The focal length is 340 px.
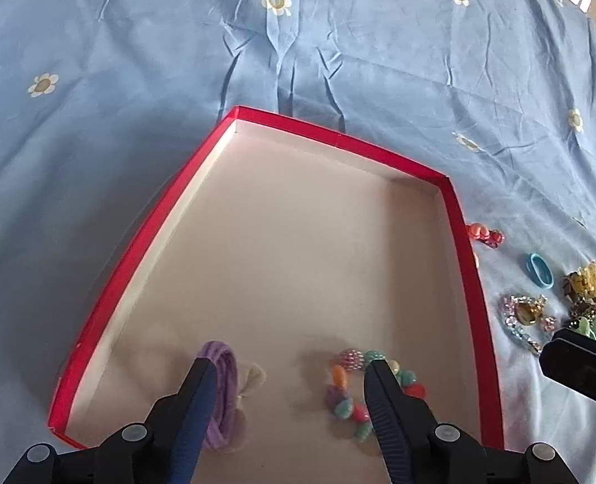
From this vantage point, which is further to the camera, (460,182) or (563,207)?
(563,207)

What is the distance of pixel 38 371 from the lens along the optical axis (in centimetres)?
13.4

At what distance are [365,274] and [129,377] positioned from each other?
6.29 inches

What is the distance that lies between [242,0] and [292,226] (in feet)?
1.108

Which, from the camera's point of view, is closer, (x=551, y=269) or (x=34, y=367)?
(x=34, y=367)

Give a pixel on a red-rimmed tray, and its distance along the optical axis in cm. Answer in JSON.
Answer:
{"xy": [467, 270], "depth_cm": 23.1}

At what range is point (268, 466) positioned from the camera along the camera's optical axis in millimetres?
132

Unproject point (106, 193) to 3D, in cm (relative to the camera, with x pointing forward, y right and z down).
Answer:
(24.0, -15.0, -4.2)

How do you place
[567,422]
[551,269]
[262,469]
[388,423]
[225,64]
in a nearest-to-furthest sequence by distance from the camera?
1. [388,423]
2. [262,469]
3. [567,422]
4. [551,269]
5. [225,64]

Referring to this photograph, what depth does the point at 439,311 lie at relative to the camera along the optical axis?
0.224 m

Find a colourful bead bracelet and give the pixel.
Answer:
(363, 386)

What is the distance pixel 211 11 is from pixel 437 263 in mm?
408

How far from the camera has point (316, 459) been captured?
14.0 centimetres

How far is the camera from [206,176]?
25.8 cm

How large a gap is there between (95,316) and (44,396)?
58 mm

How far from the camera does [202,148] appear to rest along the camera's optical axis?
0.238m

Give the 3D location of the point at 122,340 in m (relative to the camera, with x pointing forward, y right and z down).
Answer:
(0.154, -0.089, 0.048)

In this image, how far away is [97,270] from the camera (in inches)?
7.45

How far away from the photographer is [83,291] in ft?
0.580

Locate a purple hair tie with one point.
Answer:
[225, 392]
